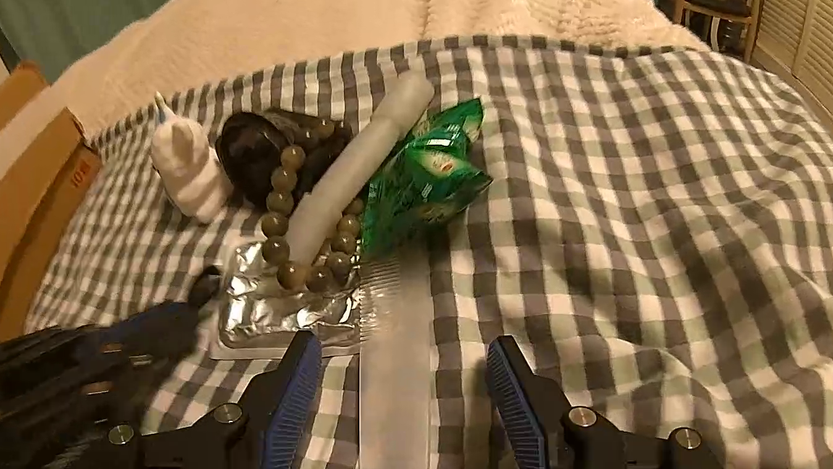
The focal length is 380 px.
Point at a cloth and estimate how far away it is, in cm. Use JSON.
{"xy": [682, 249], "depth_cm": 12.3}
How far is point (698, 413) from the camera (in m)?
0.070
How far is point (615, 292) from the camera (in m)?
0.123
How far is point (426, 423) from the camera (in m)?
0.119
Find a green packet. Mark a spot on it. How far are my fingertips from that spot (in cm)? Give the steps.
Where the fingertips would meet: pixel (407, 346), depth ~ 12.9 cm
Green packet: pixel (428, 180), depth ~ 13.9 cm
Ahead = object depth - fingertip depth = 13.9 - 12.9 = 1.0 cm
Right of the fingertips ~ 0.8 cm
Down from the fingertips ~ -5.9 cm
Straight-line distance = sqrt(ahead**2 + right**2 + down**2) = sqrt(1.0**2 + 0.8**2 + (-5.9)**2) = 6.0 cm
